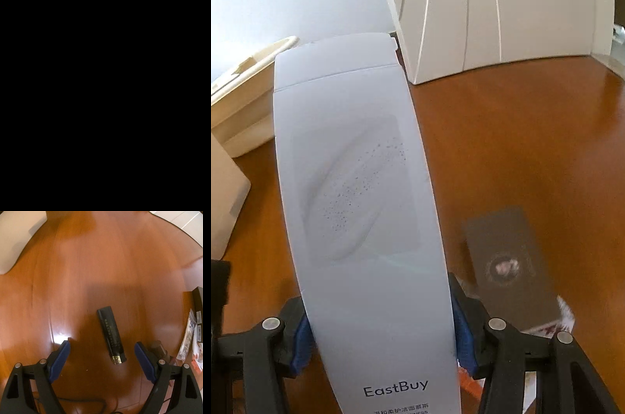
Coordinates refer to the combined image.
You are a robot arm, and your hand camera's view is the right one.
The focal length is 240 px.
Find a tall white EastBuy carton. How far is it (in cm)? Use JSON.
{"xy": [355, 202], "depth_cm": 8.8}
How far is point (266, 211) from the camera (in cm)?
40.0
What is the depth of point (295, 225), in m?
0.087
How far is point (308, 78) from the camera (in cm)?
8.7
